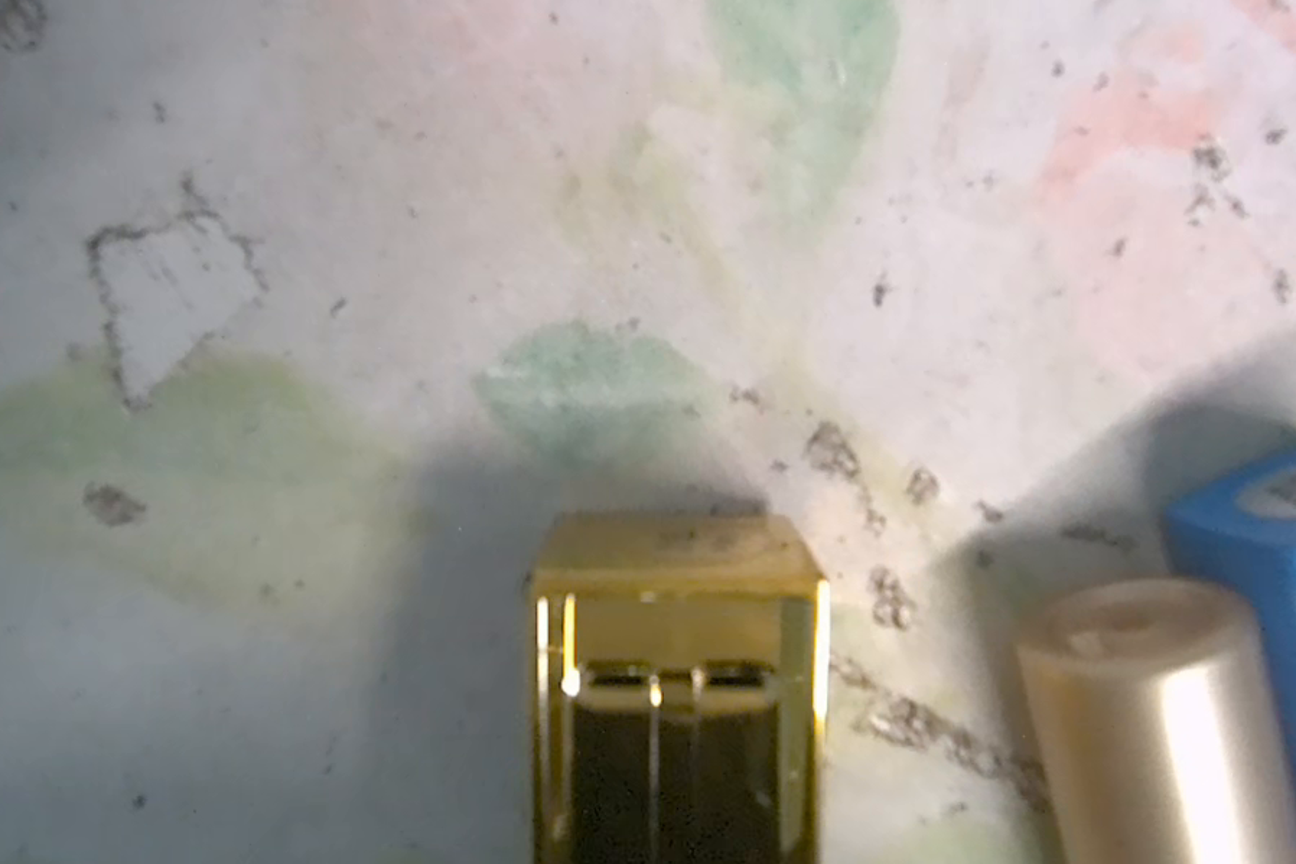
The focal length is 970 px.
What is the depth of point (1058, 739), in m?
0.09
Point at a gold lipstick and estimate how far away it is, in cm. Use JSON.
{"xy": [673, 667], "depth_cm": 7.5}
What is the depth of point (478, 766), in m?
0.09
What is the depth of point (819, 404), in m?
0.09
